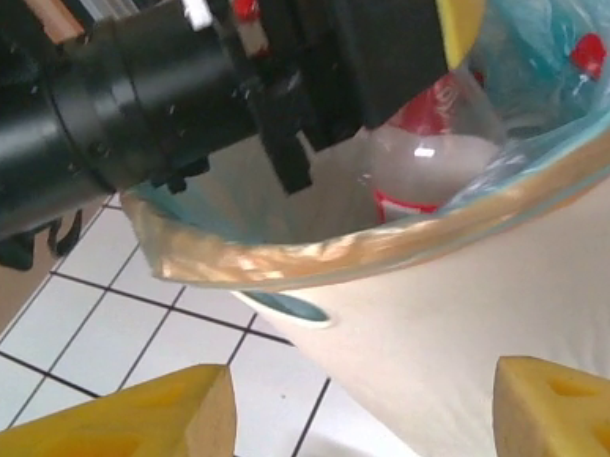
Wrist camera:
<question>Camera view: the bottle seen at (440, 141) left or right of the gripper?
1) left
2) right</question>
<answer>2) right</answer>
<question>From where this photo was taken, how far away is the bottle seen at (440, 141)?
1) 271 mm
2) 126 mm</question>
<answer>1) 271 mm</answer>
